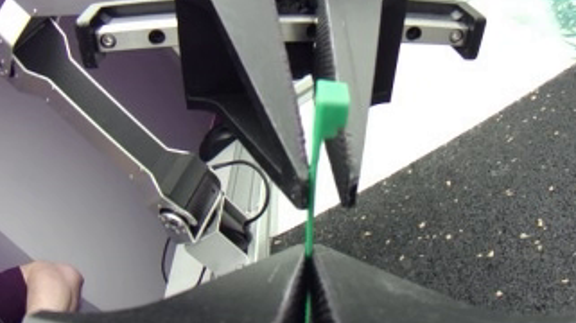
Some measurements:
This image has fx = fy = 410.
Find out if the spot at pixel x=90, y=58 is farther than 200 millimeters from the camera No.
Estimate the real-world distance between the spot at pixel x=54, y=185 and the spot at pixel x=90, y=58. About 1521 millimeters.
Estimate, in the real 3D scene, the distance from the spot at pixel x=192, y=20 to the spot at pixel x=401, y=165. About 397 millimeters.
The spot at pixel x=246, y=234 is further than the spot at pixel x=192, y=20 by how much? About 372 millimeters.
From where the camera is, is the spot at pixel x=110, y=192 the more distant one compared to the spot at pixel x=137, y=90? No.
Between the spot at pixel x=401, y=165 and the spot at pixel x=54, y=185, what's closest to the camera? The spot at pixel x=401, y=165.
